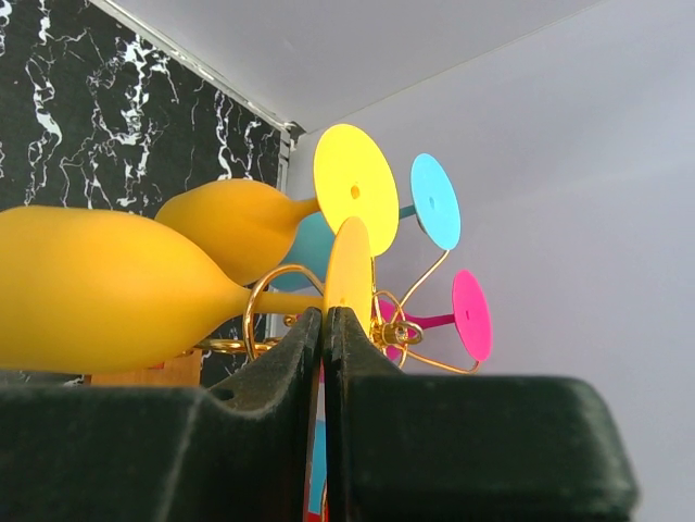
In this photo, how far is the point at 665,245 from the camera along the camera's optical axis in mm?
385

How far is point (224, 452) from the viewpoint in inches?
1.67

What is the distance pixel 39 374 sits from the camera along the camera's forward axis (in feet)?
1.275

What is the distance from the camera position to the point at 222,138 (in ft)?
2.031

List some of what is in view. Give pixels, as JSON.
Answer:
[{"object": "yellow wine glass", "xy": [97, 289]}]

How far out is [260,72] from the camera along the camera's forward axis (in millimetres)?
652

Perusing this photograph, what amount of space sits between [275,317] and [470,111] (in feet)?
1.312

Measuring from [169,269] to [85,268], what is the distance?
0.104ft

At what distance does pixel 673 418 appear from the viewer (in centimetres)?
34.7

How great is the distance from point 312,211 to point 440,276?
0.960ft

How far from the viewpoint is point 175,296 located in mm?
180

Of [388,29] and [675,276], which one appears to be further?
[388,29]

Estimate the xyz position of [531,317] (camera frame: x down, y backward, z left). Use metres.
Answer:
(0.054, -0.439, -0.189)

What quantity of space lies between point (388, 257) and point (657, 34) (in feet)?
1.259

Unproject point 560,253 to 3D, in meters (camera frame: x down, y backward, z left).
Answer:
(-0.011, -0.439, -0.219)

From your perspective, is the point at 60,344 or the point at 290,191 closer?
the point at 60,344

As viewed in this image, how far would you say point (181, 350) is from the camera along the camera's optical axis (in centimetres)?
20.4
